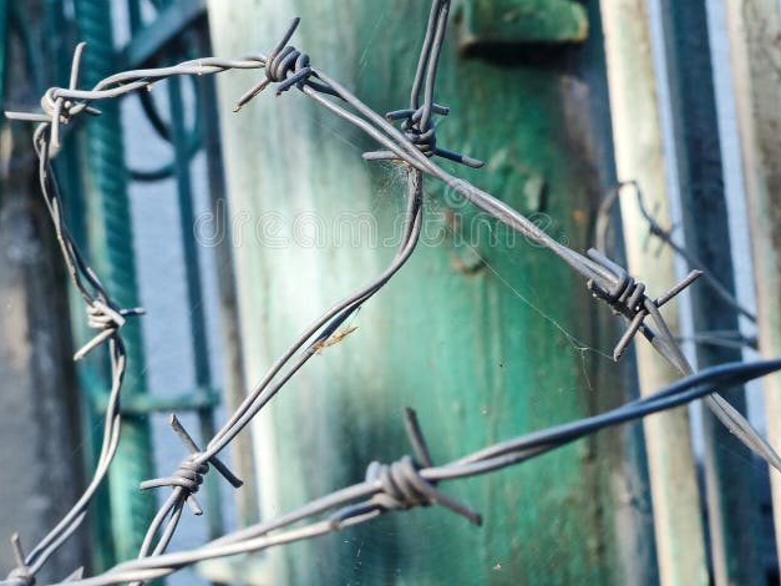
range to the barbed wire at (665, 240): 598 millimeters
farther from camera (the metal bar at (3, 55) vs the twisted wire knot at (404, 484)): the metal bar
width of the wire barb at (191, 470): 23 millimeters
camera depth of the wire barb at (191, 470): 436 millimeters
